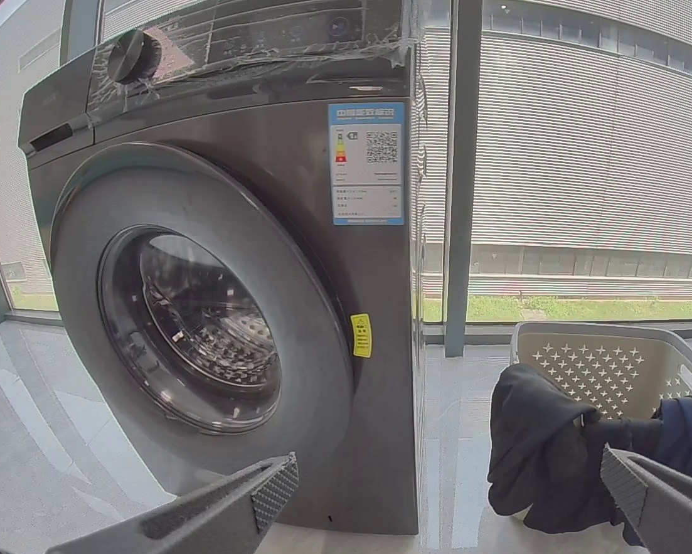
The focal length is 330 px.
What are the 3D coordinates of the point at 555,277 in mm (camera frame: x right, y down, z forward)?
(767, -7, 1043)

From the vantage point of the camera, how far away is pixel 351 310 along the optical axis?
13.71 inches

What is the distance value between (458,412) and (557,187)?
2.657 feet

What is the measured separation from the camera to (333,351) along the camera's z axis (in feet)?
1.046

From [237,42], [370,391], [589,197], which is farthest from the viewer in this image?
[589,197]

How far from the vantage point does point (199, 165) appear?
0.289 m

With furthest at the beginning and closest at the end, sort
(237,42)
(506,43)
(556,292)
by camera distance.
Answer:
(556,292) > (506,43) > (237,42)

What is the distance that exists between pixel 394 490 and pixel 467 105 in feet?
2.994

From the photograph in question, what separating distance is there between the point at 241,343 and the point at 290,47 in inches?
16.29

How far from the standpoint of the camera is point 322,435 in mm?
373

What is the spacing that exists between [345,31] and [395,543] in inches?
30.68

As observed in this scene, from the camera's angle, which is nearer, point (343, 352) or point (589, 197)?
point (343, 352)

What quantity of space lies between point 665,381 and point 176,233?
2.895 ft

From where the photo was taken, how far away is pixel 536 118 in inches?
34.05

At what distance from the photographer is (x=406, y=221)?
0.987 feet

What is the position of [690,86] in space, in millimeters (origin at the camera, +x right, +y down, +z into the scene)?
(1154, -738, 637)

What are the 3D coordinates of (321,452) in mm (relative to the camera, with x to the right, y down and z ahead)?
(-39, 217, 384)

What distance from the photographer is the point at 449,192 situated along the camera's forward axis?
2.919 ft

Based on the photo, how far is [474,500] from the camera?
22.38 inches

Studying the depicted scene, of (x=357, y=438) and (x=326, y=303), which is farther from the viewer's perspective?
(x=357, y=438)

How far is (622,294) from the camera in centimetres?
99.6

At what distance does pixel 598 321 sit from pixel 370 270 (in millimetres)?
1253

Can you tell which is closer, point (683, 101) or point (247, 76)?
point (247, 76)
